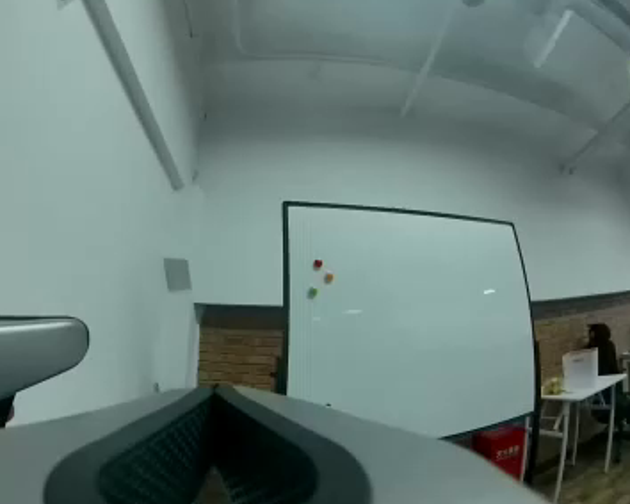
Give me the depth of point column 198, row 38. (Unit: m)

About 1.491 m

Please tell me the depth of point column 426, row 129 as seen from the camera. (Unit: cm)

About 238.2 cm

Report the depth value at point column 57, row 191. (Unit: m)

About 0.508 m

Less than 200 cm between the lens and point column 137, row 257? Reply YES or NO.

YES

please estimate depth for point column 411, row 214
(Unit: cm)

About 117.2 cm

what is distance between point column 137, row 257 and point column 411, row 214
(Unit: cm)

About 121.7 cm

